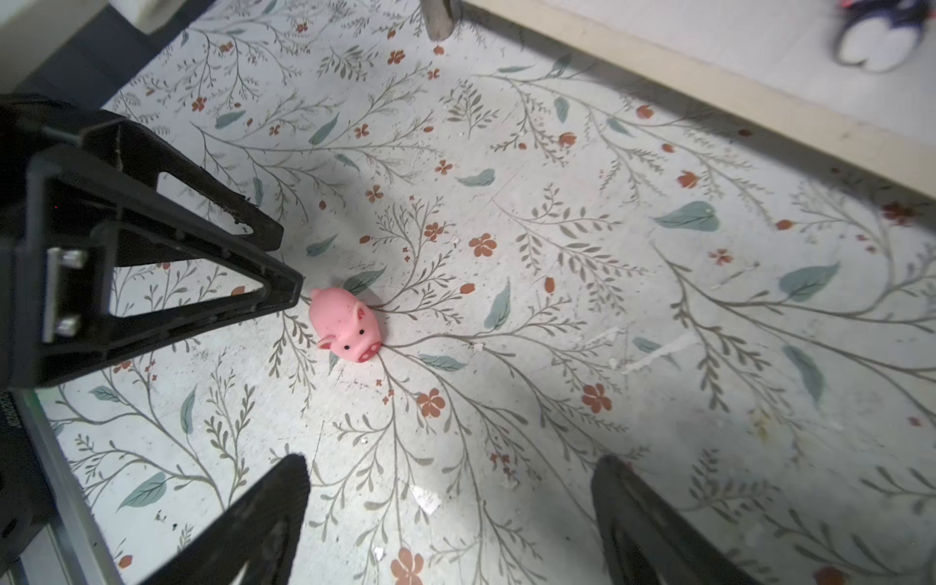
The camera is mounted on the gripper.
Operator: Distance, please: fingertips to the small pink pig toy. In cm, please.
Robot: 10.8 centimeters
